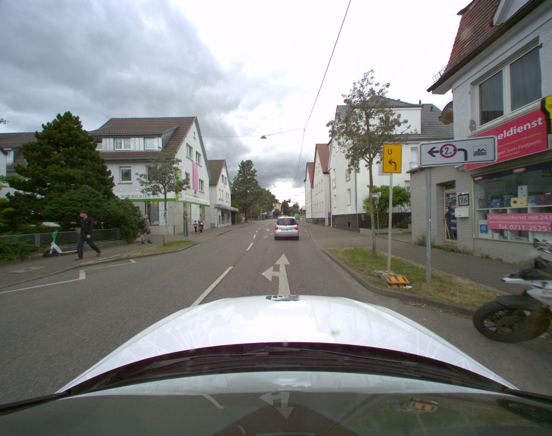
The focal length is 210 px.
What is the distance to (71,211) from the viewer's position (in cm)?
1003

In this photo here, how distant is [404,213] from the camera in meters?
15.0

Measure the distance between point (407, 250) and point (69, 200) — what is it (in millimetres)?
15903

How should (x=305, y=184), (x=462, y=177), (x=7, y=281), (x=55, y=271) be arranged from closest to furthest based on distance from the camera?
(x=7, y=281), (x=55, y=271), (x=462, y=177), (x=305, y=184)

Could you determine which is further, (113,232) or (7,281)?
(113,232)

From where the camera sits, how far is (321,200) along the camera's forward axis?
1212 inches

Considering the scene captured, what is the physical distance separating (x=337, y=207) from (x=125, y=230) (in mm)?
18468

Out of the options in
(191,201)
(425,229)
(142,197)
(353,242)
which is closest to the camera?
(425,229)

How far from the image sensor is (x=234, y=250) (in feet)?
32.0

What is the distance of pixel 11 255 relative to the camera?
7217 millimetres

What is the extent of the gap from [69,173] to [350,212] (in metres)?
19.2

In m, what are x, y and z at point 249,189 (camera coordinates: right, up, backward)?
(-8.77, 7.74, -59.64)

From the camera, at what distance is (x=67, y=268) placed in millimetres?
6673

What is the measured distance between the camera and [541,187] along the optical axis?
23.1 ft

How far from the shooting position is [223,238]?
16074mm

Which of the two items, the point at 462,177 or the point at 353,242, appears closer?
the point at 462,177

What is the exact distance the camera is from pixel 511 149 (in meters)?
5.40

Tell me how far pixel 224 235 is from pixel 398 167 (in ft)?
56.1

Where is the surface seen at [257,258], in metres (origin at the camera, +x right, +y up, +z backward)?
(-0.82, -1.53, -7.70)

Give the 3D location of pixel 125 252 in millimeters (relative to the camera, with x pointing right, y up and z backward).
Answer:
(-7129, -1645, -9526)

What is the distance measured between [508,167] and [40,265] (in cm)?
1490

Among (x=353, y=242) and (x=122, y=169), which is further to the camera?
(x=122, y=169)

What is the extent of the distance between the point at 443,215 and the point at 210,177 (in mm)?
25951
